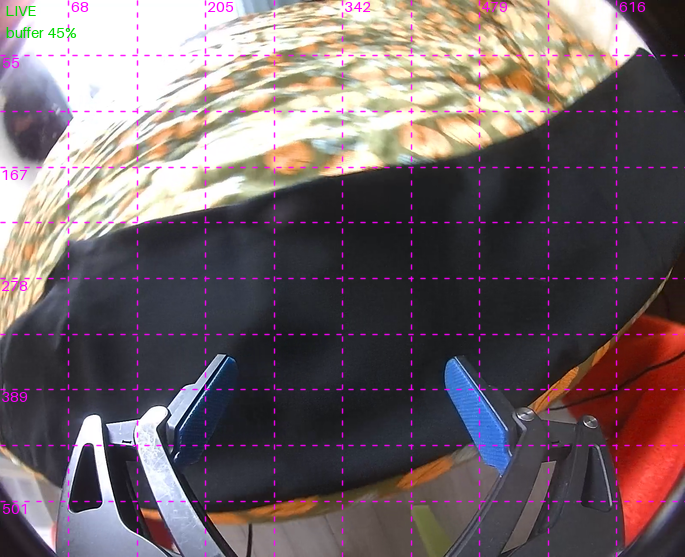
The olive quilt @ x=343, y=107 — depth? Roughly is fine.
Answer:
0.26 m from the camera.
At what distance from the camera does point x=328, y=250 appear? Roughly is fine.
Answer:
It's 0.16 m away.
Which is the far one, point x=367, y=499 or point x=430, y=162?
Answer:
Point x=430, y=162, I'd say.
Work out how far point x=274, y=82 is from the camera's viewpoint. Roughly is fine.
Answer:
I'd estimate 0.30 m.
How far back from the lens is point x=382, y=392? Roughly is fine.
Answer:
0.12 m or so.
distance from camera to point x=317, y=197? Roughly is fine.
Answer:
About 0.17 m.
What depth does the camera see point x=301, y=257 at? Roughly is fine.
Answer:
The camera is 0.16 m from point x=301, y=257.
